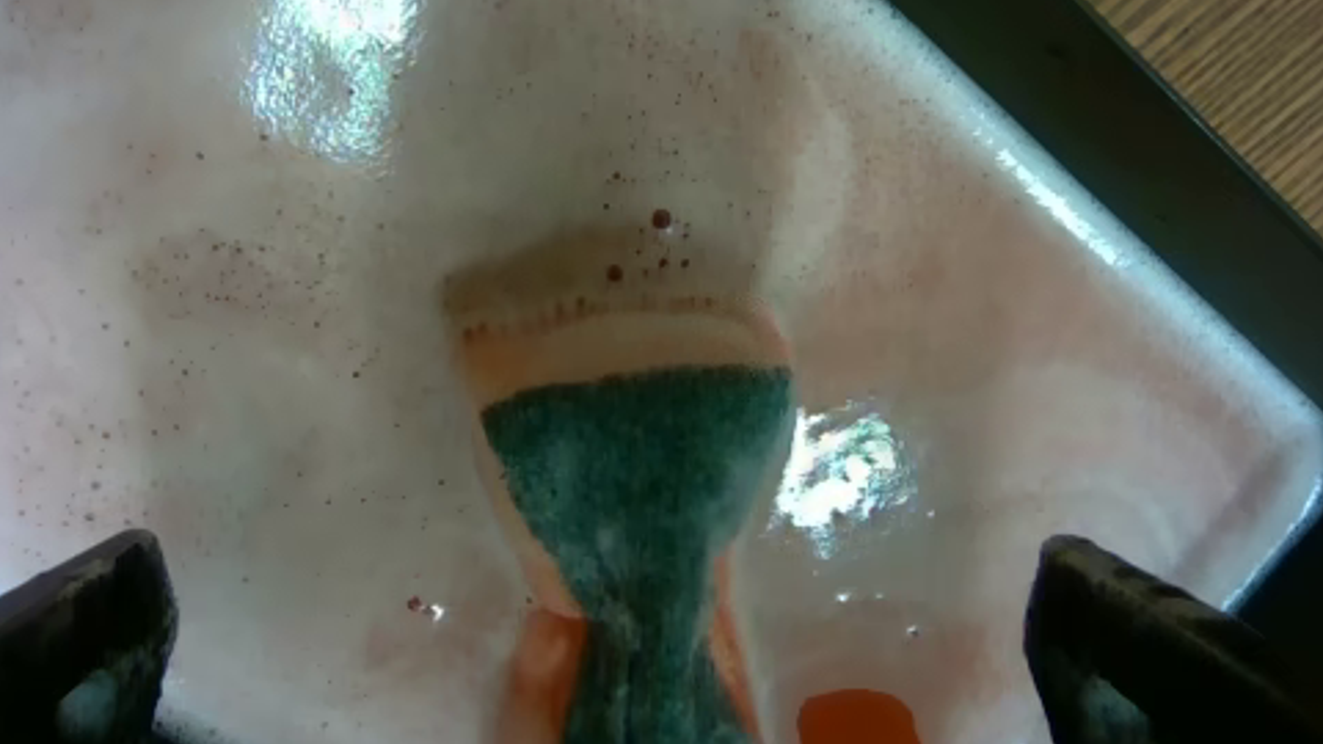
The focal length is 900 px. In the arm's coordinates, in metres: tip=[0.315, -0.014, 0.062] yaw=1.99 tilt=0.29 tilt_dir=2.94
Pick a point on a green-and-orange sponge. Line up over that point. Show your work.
Green-and-orange sponge: at (632, 450)
Spot straight below the gripper: (558, 466)
Error right in the image ≈ 0.010 m
Error up in the image ≈ 0.002 m
Image right, in the arm's axes = (cos(yaw), sin(yaw)) = (cos(1.99), sin(1.99)) = (-0.407, 0.913)
Image up, in the arm's axes = (-sin(yaw), cos(yaw)) = (-0.913, -0.407)
Move = error right * image right + error up * image up = 0.010 * (-0.407, 0.913) + 0.002 * (-0.913, -0.407) = (-0.006, 0.008) m
Goal = tip + move = (0.315, -0.014) + (-0.006, 0.008) = (0.309, -0.006) m
Length of the move = sqrt((-0.006)^2 + 0.008^2) = 0.010 m
Already lined up (within 0.02 m)? 0.010 < 0.02, so yes
